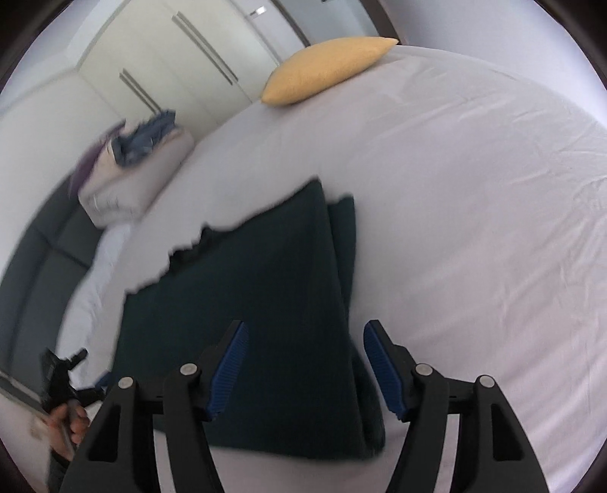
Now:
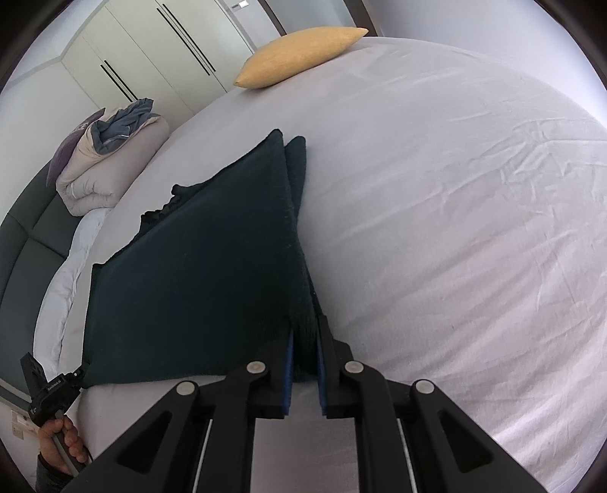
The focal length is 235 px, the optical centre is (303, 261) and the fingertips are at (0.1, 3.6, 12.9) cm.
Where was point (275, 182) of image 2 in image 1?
[319, 248]
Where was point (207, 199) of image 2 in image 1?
[241, 250]
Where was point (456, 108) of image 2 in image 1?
[513, 164]
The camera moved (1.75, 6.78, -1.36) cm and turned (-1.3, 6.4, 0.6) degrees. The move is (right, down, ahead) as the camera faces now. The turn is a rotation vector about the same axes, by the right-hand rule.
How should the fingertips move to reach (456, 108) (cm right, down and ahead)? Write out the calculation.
In image 1: (513, 164)
Lens distortion: too large to triangulate
Depth by eye ~ 17.5 cm
Right of the camera ~ 16.8 cm
Down from the camera ~ -16.8 cm
Offset = (right, down, depth) - fingertips = (16.8, -16.8, 17.5) - (0.1, 3.6, 12.9) = (16.7, -20.4, 4.6) cm
Between the fingers? no
